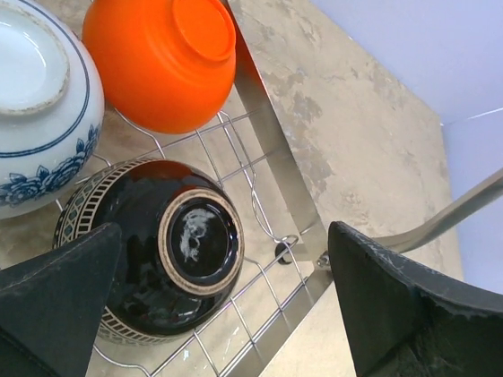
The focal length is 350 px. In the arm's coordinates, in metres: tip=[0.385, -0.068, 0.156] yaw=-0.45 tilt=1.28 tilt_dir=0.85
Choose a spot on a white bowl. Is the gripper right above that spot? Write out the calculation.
White bowl: pixel (28, 106)
Spot straight below the gripper: (183, 238)
Offset right in the picture ≈ -0.075 m
Offset up in the picture ≈ 0.045 m
Picture right, in the arm's axes = (cos(yaw), sin(yaw)) = (cos(-0.45), sin(-0.45)) = (0.900, -0.435)
Picture up, in the arm's axes = (-sin(yaw), cos(yaw)) = (0.435, 0.900)
Move = offset right × picture right + offset up × picture up = -0.075 × (0.900, -0.435) + 0.045 × (0.435, 0.900) = (-0.048, 0.073) m
New position = tip + move = (0.385, -0.068) + (-0.048, 0.073) = (0.337, 0.005) m
Distance to move = √((-0.048)² + 0.073²) = 0.087 m
Lined up (within 0.02 m)? 0.087 ≥ 0.02, so no
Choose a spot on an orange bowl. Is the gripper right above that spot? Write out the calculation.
Orange bowl: pixel (160, 36)
Spot straight below the gripper: (183, 238)
Offset right in the picture ≈ -0.019 m
Offset up in the picture ≈ 0.117 m
Picture right, in the arm's axes = (cos(yaw), sin(yaw)) = (cos(-0.45), sin(-0.45)) = (0.900, -0.435)
Picture up, in the arm's axes = (-sin(yaw), cos(yaw)) = (0.435, 0.900)
Move = offset right × picture right + offset up × picture up = -0.019 × (0.900, -0.435) + 0.117 × (0.435, 0.900) = (0.034, 0.114) m
New position = tip + move = (0.385, -0.068) + (0.034, 0.114) = (0.419, 0.046) m
Distance to move = √(0.034² + 0.114²) = 0.119 m
Lined up (within 0.02 m)? 0.119 ≥ 0.02, so no
